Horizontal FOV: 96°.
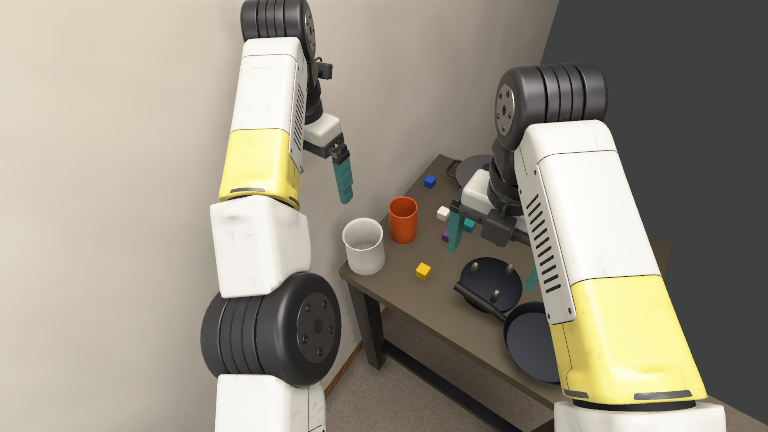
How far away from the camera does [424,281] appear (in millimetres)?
895

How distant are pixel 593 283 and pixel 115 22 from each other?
500mm

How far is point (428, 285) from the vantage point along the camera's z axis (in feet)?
2.912

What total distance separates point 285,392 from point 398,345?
1377 mm

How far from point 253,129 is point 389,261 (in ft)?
2.103

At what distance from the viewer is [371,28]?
706 millimetres

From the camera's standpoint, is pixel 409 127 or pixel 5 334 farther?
pixel 409 127

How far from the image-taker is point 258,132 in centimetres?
34.8

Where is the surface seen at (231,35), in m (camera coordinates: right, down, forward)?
(-0.205, -0.243, 0.472)

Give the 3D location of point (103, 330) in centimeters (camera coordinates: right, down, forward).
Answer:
(-39.8, 16.2, 49.8)

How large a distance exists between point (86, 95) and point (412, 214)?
65.7cm

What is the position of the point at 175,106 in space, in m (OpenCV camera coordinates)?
(-0.267, -0.140, 0.450)

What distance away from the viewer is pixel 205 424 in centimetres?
80.7

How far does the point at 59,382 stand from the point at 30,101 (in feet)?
1.240

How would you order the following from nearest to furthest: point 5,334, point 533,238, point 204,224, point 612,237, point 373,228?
point 612,237 → point 533,238 → point 5,334 → point 204,224 → point 373,228

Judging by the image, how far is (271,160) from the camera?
1.102ft

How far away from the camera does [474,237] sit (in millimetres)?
974

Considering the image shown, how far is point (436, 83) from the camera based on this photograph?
1067mm

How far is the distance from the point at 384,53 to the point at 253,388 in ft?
2.325

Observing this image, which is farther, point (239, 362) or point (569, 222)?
point (239, 362)

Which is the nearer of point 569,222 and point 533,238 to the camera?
point 569,222

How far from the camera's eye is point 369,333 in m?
1.204

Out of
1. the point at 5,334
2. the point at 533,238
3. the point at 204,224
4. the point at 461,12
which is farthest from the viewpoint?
the point at 461,12
